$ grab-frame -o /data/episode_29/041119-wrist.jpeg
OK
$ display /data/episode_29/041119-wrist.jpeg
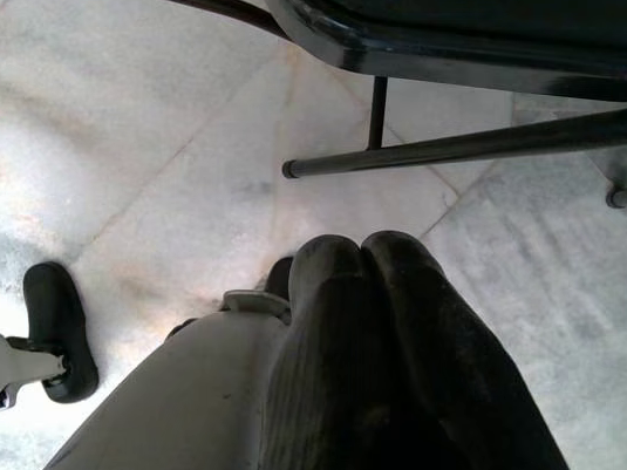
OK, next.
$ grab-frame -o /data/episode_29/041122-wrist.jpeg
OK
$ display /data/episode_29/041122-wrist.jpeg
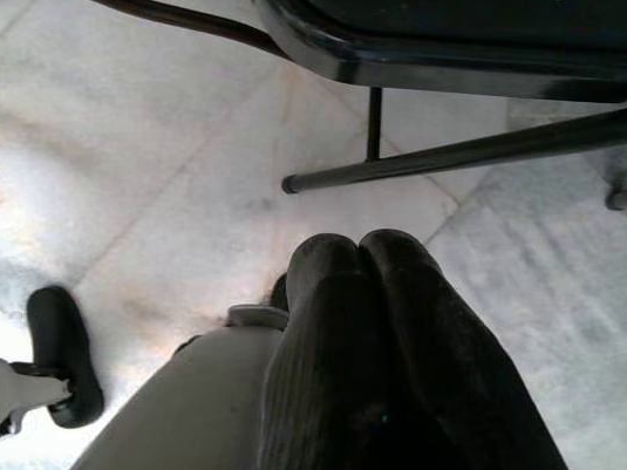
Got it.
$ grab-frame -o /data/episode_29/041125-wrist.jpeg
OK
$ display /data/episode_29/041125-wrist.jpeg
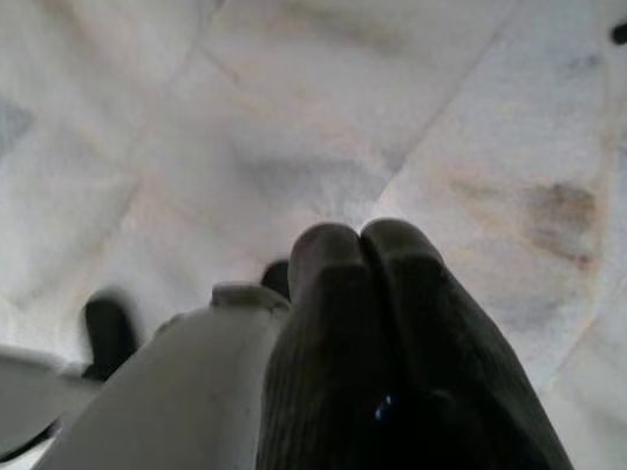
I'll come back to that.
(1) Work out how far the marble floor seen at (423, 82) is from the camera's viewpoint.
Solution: about 0.602m
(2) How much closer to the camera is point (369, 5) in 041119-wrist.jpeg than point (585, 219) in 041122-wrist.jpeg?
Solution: 0.441m
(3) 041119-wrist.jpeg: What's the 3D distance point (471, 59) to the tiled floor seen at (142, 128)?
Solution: about 0.507m
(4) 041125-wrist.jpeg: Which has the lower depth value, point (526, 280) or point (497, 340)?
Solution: point (497, 340)
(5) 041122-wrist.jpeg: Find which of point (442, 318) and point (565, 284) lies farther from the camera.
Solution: point (565, 284)
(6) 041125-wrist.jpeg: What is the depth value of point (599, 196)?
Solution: about 0.608m
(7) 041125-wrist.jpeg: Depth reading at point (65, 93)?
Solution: about 0.610m
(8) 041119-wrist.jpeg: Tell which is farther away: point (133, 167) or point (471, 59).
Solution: point (133, 167)
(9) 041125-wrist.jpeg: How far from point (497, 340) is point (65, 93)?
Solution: about 0.677m
